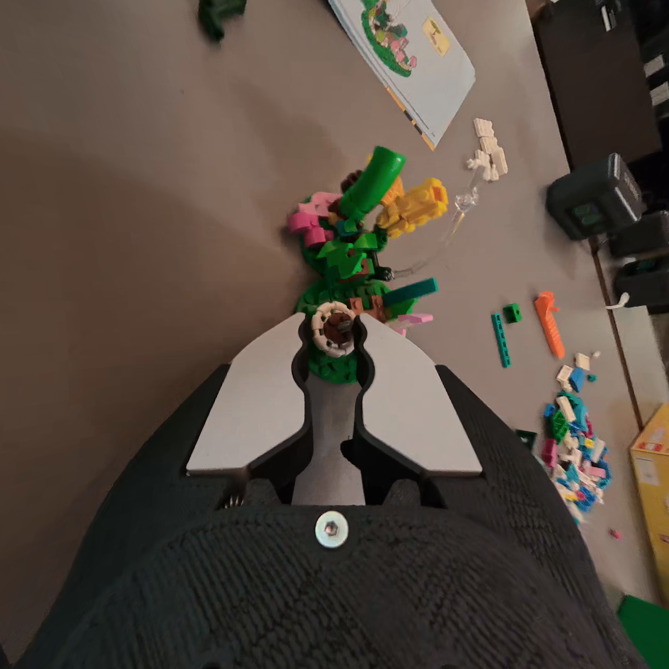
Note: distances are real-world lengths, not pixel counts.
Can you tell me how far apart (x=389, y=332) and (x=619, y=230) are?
0.505 meters

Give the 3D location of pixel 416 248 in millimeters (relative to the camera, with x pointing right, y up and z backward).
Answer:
(61, 64, -209)

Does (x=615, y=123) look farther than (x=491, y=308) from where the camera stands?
Yes

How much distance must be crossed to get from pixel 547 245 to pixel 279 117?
31.5 cm

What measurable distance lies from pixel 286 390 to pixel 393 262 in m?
0.141

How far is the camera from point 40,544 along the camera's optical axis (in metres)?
0.097

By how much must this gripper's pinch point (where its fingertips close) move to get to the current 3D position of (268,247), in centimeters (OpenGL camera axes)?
(-3.5, 3.8, -0.6)

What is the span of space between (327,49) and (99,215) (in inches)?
7.17

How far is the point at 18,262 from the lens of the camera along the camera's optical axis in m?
0.102

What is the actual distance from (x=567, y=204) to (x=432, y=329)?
25.1 centimetres

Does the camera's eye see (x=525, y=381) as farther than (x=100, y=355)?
Yes

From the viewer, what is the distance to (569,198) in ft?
1.000

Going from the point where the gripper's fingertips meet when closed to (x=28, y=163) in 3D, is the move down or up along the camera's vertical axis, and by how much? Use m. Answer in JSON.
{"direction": "up", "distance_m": 0.056}

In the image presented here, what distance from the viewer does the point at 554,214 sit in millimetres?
325

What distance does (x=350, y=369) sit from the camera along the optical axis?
0.159m

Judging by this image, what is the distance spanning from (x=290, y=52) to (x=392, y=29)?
10.9cm

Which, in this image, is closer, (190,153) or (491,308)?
(190,153)

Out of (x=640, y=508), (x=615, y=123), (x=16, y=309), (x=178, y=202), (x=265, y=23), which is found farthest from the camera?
(x=615, y=123)

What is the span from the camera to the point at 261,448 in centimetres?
6.8

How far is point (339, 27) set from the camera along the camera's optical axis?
193 mm

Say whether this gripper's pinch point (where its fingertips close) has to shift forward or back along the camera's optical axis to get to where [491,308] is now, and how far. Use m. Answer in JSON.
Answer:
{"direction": "forward", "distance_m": 0.105}

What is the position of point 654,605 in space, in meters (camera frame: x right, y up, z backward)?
(0.342, -0.290, -0.300)

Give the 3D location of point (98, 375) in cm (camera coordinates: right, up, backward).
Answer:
(-9.2, -1.6, -11.0)

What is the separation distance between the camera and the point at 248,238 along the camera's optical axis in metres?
0.146

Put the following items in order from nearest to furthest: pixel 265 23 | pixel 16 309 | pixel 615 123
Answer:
pixel 16 309, pixel 265 23, pixel 615 123

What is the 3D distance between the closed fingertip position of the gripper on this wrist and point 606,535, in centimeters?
41.8

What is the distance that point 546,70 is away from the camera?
0.429 metres
